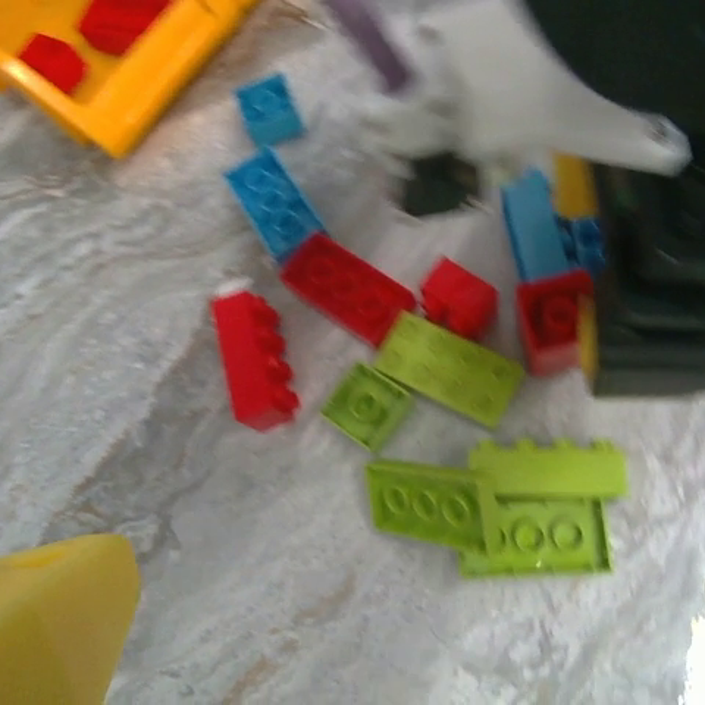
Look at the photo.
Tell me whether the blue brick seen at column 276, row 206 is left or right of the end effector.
Left.
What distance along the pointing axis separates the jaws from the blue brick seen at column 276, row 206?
24.4 cm.
